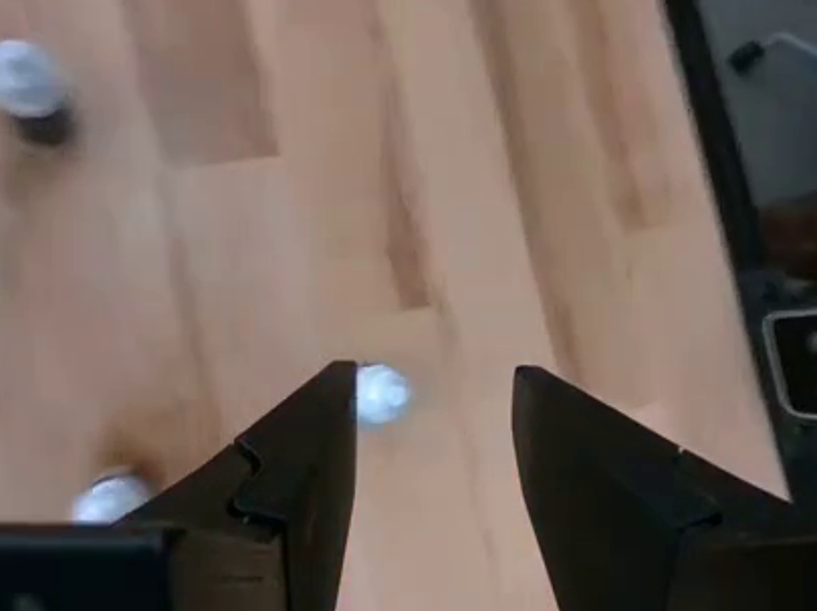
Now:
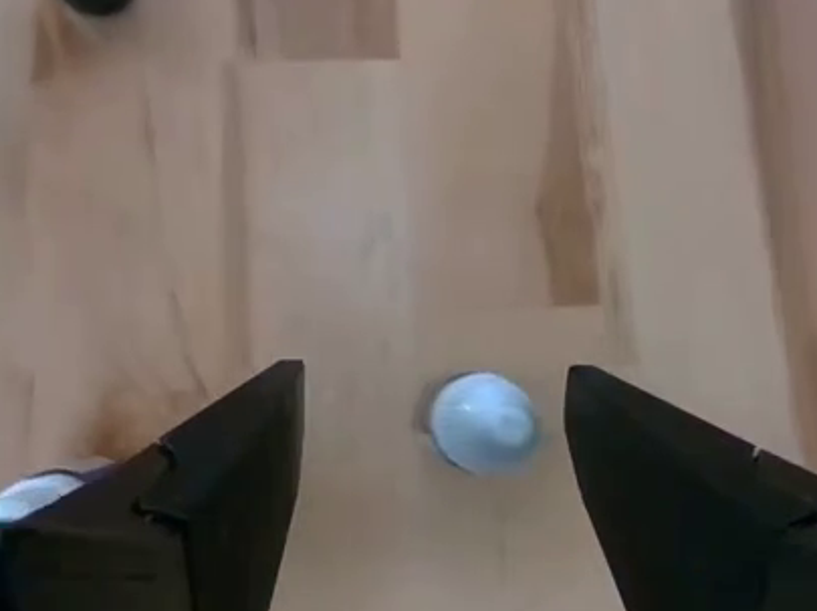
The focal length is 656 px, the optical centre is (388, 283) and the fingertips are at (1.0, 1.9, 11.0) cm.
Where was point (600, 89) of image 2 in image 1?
[414, 161]
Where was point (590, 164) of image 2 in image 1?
[414, 214]
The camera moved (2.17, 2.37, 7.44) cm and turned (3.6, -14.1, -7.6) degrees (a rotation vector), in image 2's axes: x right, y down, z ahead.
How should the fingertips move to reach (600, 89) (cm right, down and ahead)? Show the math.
Match in image 1: (414, 161)
Lens distortion: small
With the camera's turn undone = (414, 161) rotated by (-3.6, 14.1, 7.6) degrees = (593, 215)
Parallax in y = 215 − 89 = 126 px
Pixels from centre = 215 − 283 = -68 px
Depth = (focal length × move down − pixels from centre × move ahead) ÷ parallax = (656 × 2.37 − (-68) × 7.44) ÷ 126 = (1554.72 − (-505.92)) ÷ 126 = 2060.64 ÷ 126 = 16.4 cm
Right of the camera = (x − centre x) × depth ÷ focal length = (600 − 388) × 16.4 ÷ 656 = 5.3 cm
Down from the camera = (y − centre y) × depth ÷ focal length = (89 − 283) × 16.4 ÷ 656 = -4.8 cm
From the fingertips = (right, down, depth) − fingertips = (5.3, -4.8, 16.4) − (1.0, 1.9, 11.0) = (4.3, -6.7, 5.4) cm
Would the fingertips close on that exact spot? no
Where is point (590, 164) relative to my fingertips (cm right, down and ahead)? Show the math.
Match in image 1: (414, 214)
Lens distortion: small
With the camera's turn undone = (414, 214) rotated by (-3.6, 14.1, 7.6) degrees = (586, 269)
Parallax in y = 269 − 164 = 105 px
Pixels from centre = 269 − 283 = -14 px
Depth = (focal length × move down − pixels from centre × move ahead) ÷ parallax = (656 × 2.37 − (-14) × 7.44) ÷ 105 = (1554.72 − (-104.16)) ÷ 105 = 1658.88 ÷ 105 = 15.8 cm
Right of the camera = (x − centre x) × depth ÷ focal length = (590 − 388) × 15.8 ÷ 656 = 4.9 cm
Down from the camera = (y − centre y) × depth ÷ focal length = (164 − 283) × 15.8 ÷ 656 = -2.9 cm
From the fingertips = (right, down, depth) − fingertips = (4.9, -2.9, 15.8) − (1.0, 1.9, 11.0) = (3.9, -4.8, 4.8) cm
Would the fingertips close on that exact spot? no
